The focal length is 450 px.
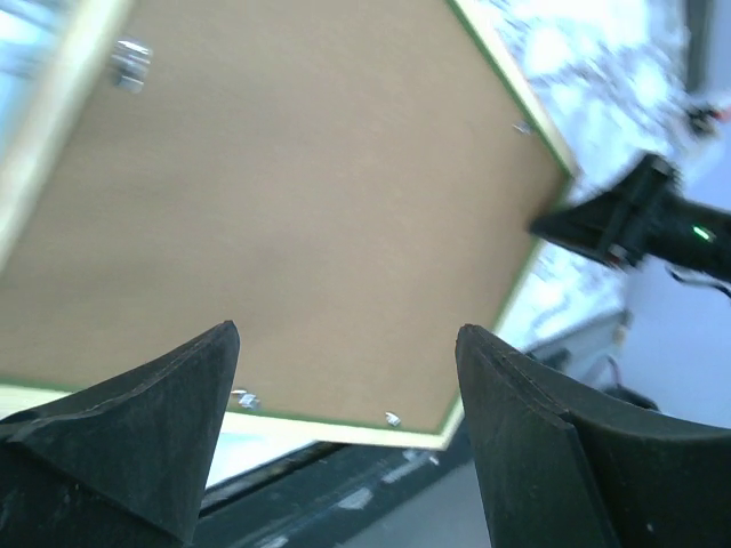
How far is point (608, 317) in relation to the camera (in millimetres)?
737

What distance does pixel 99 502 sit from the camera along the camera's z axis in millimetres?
71

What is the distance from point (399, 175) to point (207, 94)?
0.15 meters

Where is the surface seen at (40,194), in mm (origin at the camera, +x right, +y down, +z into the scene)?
(-149, -39, 201)

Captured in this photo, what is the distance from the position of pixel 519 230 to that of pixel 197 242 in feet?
1.10

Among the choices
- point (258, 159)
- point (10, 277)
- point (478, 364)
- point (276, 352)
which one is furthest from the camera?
point (276, 352)

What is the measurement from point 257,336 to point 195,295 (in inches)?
2.19

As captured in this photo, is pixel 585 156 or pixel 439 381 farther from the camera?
pixel 585 156

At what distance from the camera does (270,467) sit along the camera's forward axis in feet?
1.17

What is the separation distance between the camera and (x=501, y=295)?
491 millimetres

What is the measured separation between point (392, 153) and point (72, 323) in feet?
0.74

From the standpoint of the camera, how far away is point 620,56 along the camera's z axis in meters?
0.48

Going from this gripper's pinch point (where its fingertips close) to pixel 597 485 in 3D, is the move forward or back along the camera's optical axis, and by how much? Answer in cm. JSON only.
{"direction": "back", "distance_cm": 8.8}

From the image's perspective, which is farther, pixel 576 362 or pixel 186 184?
pixel 576 362

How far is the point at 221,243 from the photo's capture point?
26.5 cm

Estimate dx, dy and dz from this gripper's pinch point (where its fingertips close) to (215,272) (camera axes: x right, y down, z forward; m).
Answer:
(-0.086, -0.023, 0.120)

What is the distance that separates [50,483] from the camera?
0.06 metres

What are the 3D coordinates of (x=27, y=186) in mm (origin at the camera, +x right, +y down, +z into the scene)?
(-152, -41, 197)

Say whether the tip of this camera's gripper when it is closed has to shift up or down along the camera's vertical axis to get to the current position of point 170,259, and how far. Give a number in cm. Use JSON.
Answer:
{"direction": "up", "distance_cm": 3.0}

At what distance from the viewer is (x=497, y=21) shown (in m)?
0.35

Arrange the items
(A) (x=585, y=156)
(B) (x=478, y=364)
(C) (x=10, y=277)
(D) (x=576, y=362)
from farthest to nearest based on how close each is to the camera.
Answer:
(D) (x=576, y=362)
(A) (x=585, y=156)
(C) (x=10, y=277)
(B) (x=478, y=364)

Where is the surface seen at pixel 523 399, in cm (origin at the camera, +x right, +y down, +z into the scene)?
(3.1, 2.4, 8.8)

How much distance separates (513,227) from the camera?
46.2cm

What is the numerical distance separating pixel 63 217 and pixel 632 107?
1.966ft

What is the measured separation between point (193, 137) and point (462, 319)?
0.31 metres

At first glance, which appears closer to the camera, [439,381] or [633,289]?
[439,381]

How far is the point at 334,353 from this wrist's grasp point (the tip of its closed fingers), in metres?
0.21
